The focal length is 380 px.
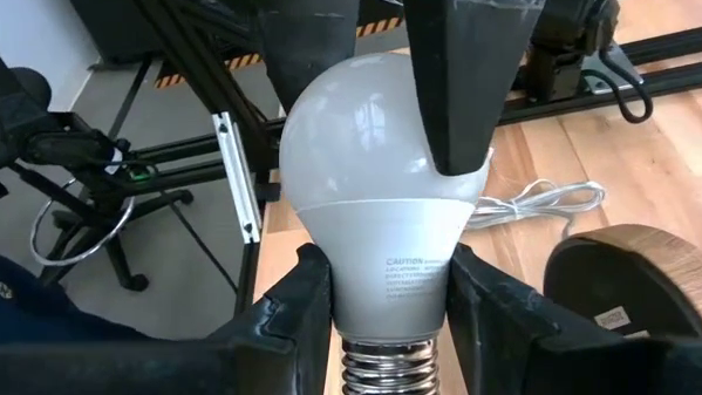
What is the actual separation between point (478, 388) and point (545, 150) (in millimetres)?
389

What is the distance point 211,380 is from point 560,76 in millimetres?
439

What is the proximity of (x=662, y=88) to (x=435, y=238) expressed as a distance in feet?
1.537

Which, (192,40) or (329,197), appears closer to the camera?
(329,197)

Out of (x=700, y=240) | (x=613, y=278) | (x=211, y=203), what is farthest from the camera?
(x=211, y=203)

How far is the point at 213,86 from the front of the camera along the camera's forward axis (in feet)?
1.250

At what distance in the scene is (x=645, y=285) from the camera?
196 millimetres

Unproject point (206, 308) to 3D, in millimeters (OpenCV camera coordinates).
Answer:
(-474, 367, 1245)

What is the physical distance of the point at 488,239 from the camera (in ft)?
1.213

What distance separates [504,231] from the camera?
0.371 m

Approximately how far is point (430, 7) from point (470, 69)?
0.52 inches

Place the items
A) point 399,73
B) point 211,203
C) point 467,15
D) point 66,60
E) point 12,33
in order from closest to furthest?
point 467,15, point 399,73, point 211,203, point 12,33, point 66,60

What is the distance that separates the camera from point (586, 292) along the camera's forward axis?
0.238 meters

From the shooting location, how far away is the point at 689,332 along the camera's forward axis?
178 millimetres

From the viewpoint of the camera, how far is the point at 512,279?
0.265 feet

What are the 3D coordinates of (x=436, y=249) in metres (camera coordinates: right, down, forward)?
(0.020, 0.012, 0.088)

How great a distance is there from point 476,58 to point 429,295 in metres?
0.053

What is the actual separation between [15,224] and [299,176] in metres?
2.112

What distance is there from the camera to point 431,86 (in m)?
0.070

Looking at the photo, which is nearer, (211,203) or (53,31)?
(211,203)

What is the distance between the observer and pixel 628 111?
391mm

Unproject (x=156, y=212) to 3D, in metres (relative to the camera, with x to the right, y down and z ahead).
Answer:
(-0.801, 0.063, 1.559)

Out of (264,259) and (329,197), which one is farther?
(264,259)
